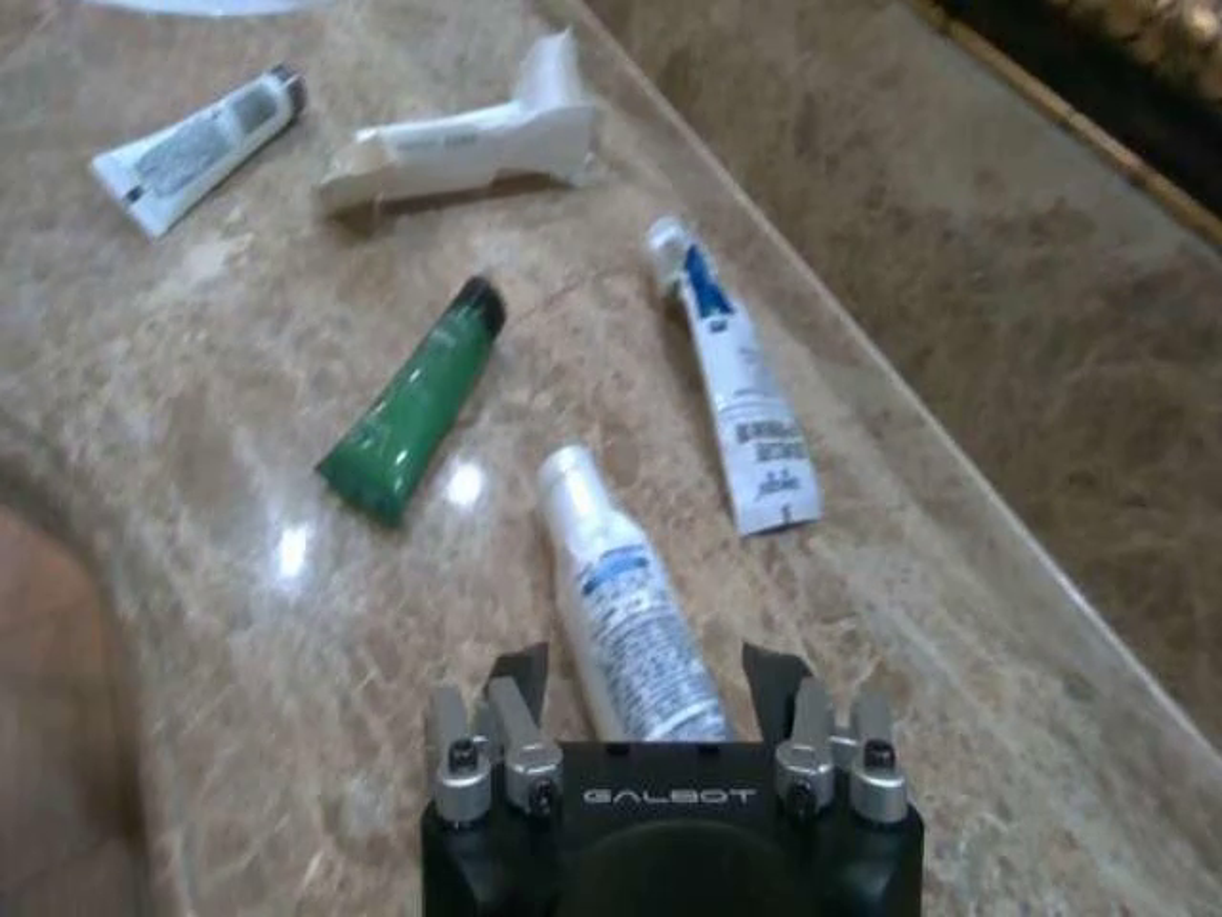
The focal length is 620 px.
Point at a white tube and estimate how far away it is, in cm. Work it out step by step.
Pixel: (159, 176)
Edges: (120, 203), (278, 65)
Size in pixels = √((278 − 120)² + (203 − 65)²) = 210 px
Actual size ≈ 10.9 cm
Depth = focal length × actual size / size in pixels = 620 × 10.9 / 210 = 32.2 cm
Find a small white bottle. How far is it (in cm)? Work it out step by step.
Pixel: (646, 682)
Edges: (564, 624), (668, 585)
Size in pixels = √((668 − 564)² + (624 − 585)²) = 111 px
Actual size ≈ 3.8 cm
Depth = focal length × actual size / size in pixels = 620 × 3.8 / 111 = 21.2 cm
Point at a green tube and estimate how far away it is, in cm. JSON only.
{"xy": [375, 467], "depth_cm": 24.2}
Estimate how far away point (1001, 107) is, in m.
0.296
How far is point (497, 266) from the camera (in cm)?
34.2
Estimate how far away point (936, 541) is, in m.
0.308
